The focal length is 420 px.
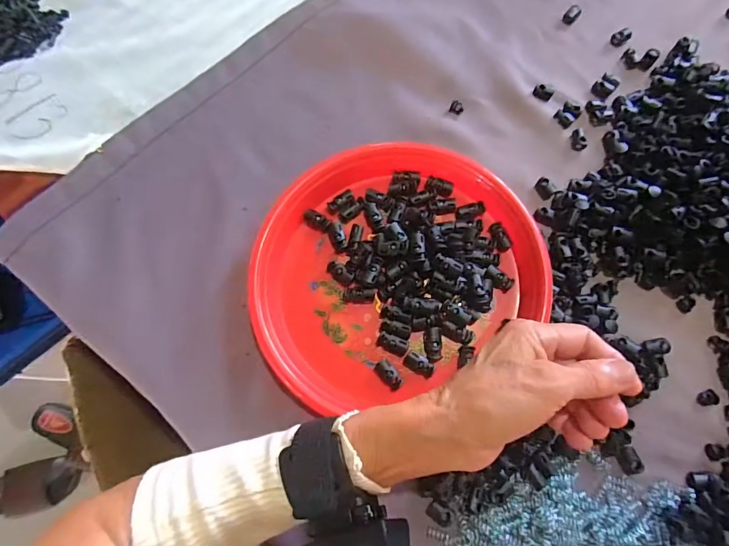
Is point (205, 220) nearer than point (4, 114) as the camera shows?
Yes

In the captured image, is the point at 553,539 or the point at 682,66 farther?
the point at 682,66

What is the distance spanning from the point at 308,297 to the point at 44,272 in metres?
0.25

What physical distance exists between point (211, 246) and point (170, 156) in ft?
0.36

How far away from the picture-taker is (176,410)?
365mm

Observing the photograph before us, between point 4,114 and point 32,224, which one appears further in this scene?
point 4,114

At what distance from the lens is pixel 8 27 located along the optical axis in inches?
19.55

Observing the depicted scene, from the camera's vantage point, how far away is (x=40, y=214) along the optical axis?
0.42 meters

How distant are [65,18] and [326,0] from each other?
0.997 feet

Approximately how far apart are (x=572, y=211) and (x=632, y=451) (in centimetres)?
20.9

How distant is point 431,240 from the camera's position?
373 mm

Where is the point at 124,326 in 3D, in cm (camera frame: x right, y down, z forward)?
(-21.2, 4.8, 39.2)

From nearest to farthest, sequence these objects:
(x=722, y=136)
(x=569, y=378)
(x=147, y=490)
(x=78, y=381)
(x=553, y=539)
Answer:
(x=569, y=378) → (x=147, y=490) → (x=553, y=539) → (x=722, y=136) → (x=78, y=381)

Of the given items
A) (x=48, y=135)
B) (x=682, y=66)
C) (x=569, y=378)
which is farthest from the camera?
(x=48, y=135)

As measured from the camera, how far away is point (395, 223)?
1.263ft

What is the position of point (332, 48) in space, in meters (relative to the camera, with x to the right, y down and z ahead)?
(-0.033, -0.240, 0.454)

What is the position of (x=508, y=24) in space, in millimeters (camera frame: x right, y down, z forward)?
(165, -281, 467)

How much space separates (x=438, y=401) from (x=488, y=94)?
1.136 feet

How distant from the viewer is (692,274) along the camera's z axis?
1.199 ft

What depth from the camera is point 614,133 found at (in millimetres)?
410

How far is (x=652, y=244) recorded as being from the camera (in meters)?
0.36

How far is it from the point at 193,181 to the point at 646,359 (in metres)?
0.46

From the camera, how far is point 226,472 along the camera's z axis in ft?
0.79
